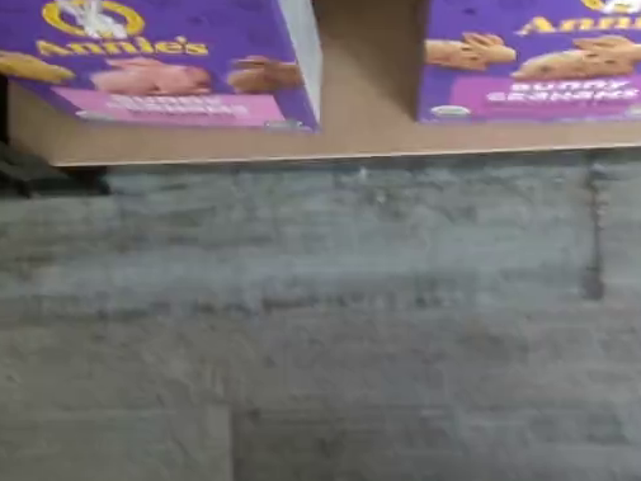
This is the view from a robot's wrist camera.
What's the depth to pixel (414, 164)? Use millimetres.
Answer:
Roughly 504mm from the viewpoint.
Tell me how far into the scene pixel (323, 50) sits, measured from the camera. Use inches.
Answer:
Around 17.6in.
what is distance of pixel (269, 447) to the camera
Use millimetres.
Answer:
Its depth is about 490mm.
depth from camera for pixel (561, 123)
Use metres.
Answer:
About 0.423m.
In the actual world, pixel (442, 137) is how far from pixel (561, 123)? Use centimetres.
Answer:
My estimate is 6.5cm.
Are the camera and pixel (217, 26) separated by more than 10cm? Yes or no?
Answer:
Yes
